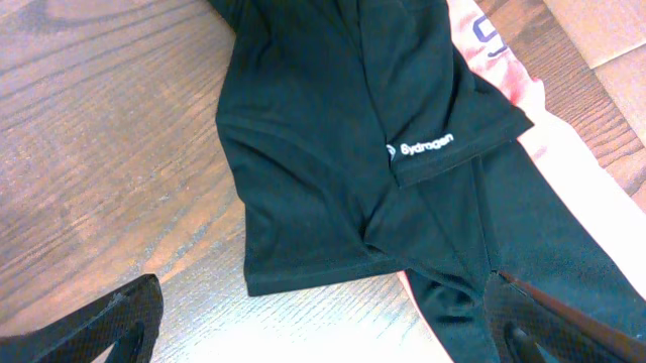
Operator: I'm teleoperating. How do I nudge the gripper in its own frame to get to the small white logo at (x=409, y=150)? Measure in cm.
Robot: 8.1 centimetres right, 2.9 centimetres down and 21.4 centimetres forward
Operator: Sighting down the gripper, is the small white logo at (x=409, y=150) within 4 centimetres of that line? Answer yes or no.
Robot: no
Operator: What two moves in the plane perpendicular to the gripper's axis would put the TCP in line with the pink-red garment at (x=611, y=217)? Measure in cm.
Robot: 29.8 centimetres right and 10.2 centimetres down
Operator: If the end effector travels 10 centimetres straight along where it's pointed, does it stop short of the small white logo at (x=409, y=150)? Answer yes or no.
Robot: yes
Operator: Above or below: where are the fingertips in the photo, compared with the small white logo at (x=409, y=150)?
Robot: below
